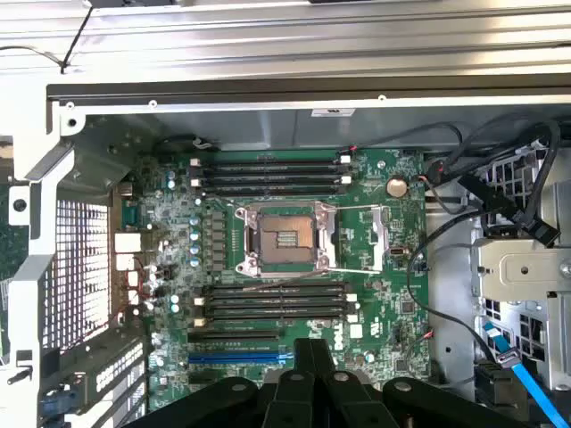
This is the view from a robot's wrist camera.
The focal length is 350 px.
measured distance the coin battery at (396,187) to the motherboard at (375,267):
9 cm
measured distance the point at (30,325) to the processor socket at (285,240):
22 cm
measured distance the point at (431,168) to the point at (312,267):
15 cm
